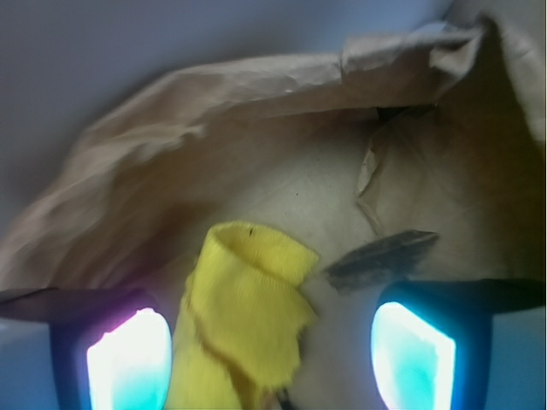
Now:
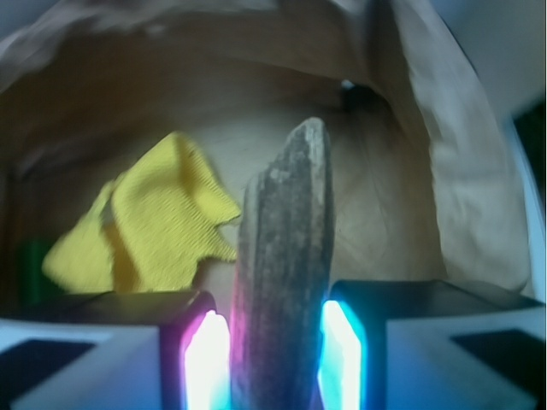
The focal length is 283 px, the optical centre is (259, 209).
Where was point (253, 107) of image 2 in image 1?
[290, 150]
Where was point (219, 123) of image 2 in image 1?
[261, 179]
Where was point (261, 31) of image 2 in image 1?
[314, 94]
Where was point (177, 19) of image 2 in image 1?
[221, 115]
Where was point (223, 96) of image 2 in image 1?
[258, 152]
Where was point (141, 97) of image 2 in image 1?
[182, 188]
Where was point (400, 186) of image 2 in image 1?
[468, 178]
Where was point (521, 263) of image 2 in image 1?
out of view
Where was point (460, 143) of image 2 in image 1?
out of view
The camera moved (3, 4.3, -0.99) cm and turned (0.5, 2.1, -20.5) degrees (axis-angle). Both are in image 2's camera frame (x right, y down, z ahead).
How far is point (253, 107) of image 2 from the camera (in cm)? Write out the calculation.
Same point in image 1: (290, 150)
Lens distortion: small
With the camera's turn undone = (290, 150) rotated by (-0.5, -2.1, 20.5) degrees = (298, 165)
Parallax in y = 165 - 107 = 58 px
Pixels from centre = 165 - 209 = -44 px
Depth = (focal length · move down - pixels from centre · move ahead) / parallax = (283 · 4.3 - (-44) · (-0.99)) / 58 = (1216.9 - 43.56) / 58 = 1173.34 / 58 = 20.2 cm
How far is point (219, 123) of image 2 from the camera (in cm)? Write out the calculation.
Same point in image 1: (261, 179)
Lens distortion: small
With the camera's turn undone = (261, 179) rotated by (-0.5, -2.1, 20.5) degrees = (261, 182)
Parallax in y = 182 - 123 = 59 px
Pixels from centre = 182 - 209 = -27 px
Depth = (focal length · move down - pixels from centre · move ahead) / parallax = (283 · 4.3 - (-27) · (-0.99)) / 59 = (1216.9 - 26.73) / 59 = 1190.17 / 59 = 20.2 cm
